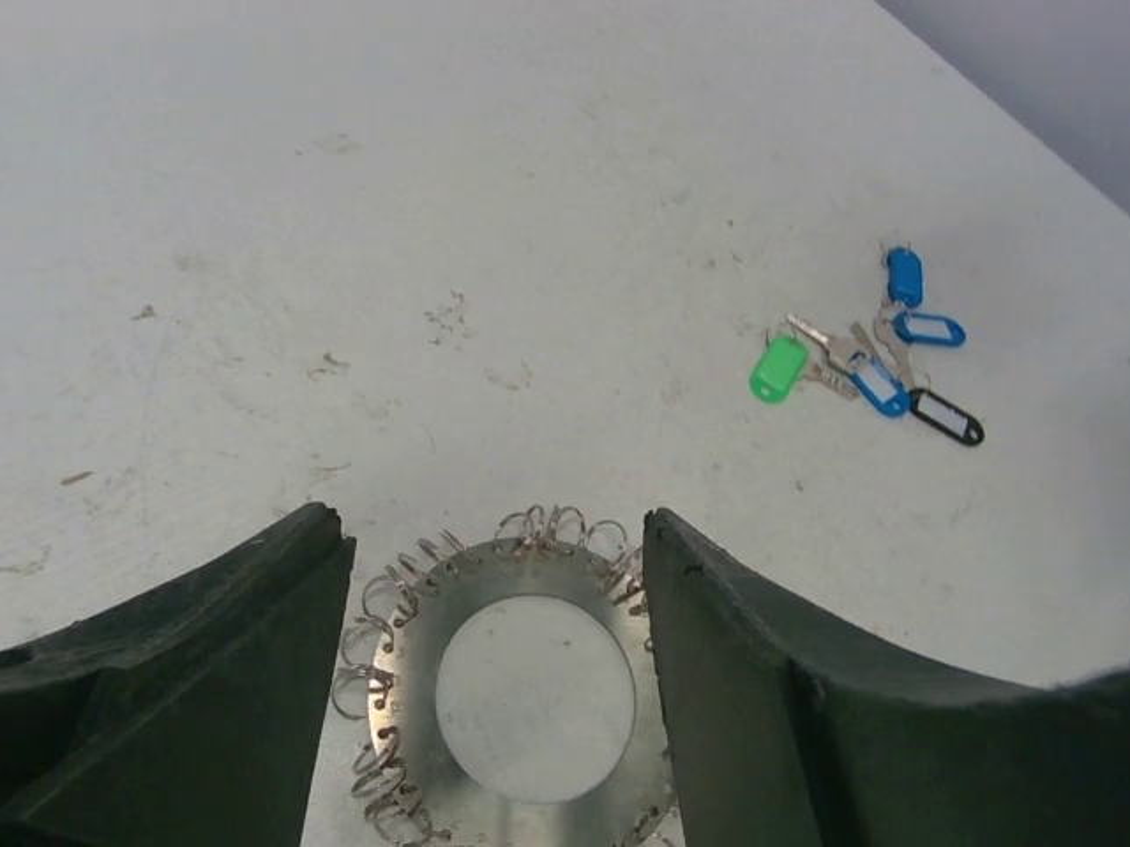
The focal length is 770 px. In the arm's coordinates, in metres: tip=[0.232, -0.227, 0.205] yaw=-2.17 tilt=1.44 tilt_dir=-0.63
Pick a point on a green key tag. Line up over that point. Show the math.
Green key tag: at (777, 369)
Where the gripper would land: (412, 715)
Error right in the picture ≈ 0.188 m
Error up in the picture ≈ 0.193 m
Picture right, in the arm's axes = (cos(yaw), sin(yaw)) = (cos(-2.17), sin(-2.17)) = (-0.564, -0.826)
Picture up, in the arm's axes = (-sin(yaw), cos(yaw)) = (0.826, -0.564)
Move = error right × picture right + error up × picture up = 0.188 × (-0.564, -0.826) + 0.193 × (0.826, -0.564) = (0.053, -0.264) m
Target = tip + move = (0.232, -0.227) + (0.053, -0.264) = (0.285, -0.491) m
Distance to move = √(0.053² + (-0.264)²) = 0.269 m
Lined up before the move (within 0.02 m)? 0.269 ≥ 0.02, so no
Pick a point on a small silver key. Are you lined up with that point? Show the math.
Small silver key: at (846, 353)
Where the gripper would land: (412, 715)
Error right in the picture ≈ 0.234 m
Error up in the picture ≈ 0.209 m
Picture right, in the arm's axes = (cos(yaw), sin(yaw)) = (cos(-2.17), sin(-2.17)) = (-0.564, -0.826)
Picture up, in the arm's axes = (-sin(yaw), cos(yaw)) = (0.826, -0.564)
Move = error right × picture right + error up × picture up = 0.234 × (-0.564, -0.826) + 0.209 × (0.826, -0.564) = (0.041, -0.311) m
Target = tip + move = (0.232, -0.227) + (0.041, -0.311) = (0.273, -0.538) m
Distance to move = √(0.041² + (-0.311)²) = 0.314 m
Lined up (within 0.02 m)? 0.314 ≥ 0.02, so no
